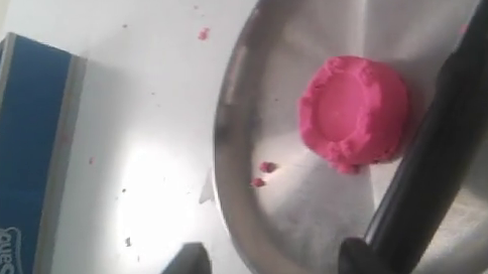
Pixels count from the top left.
Q1. how wide would u say the pink dough is
Tell me briefly.
A1. Around 0.070 m, I'd say.

Q2. I want to know how far the steel plate near (269, 157) is from the pink dough near (355, 110). Tell me briefly.
A2. Approximately 0.093 m.

Q3. Which sits in front relative to the camera, the steel plate or the black knife? Tell me briefly.
A3. The black knife, it seems.

